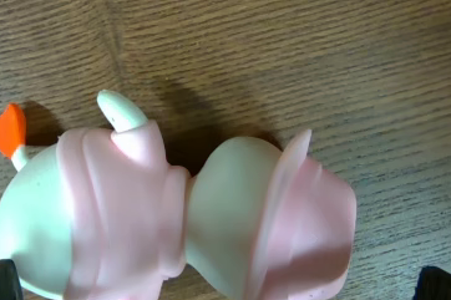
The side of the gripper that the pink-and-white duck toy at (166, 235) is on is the left.
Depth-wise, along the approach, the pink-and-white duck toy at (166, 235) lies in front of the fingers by 0.8 inches.
